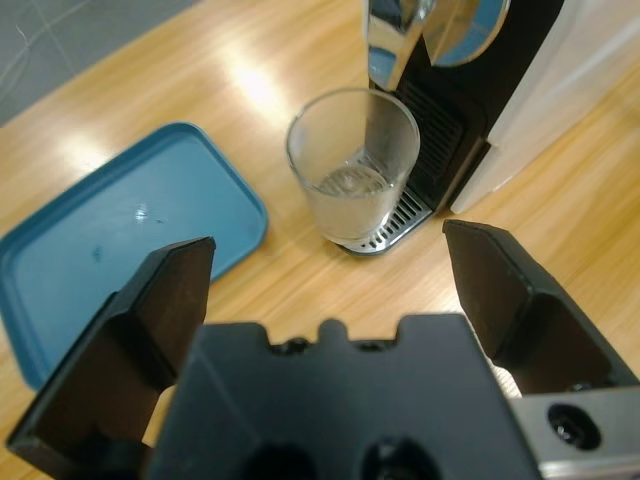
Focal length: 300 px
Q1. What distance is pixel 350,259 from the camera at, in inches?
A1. I'd say 9.9 inches.

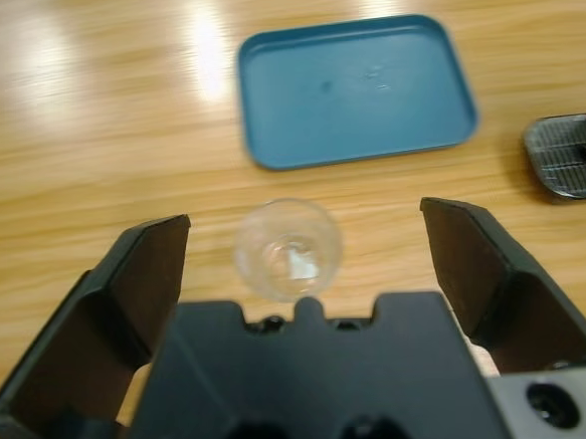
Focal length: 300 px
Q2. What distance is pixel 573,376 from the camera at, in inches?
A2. I'd say 1.8 inches.

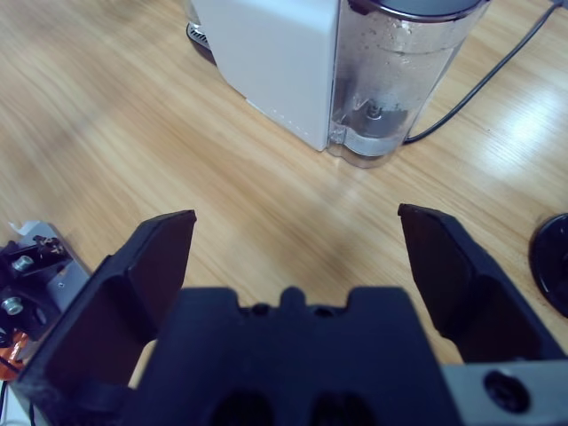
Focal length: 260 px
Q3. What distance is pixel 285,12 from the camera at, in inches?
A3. I'd say 7.2 inches.

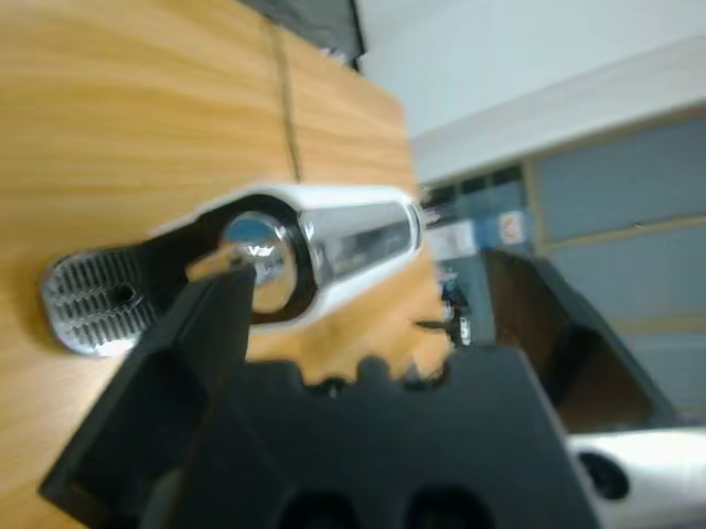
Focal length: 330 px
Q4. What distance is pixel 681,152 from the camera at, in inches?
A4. I'd say 71.9 inches.

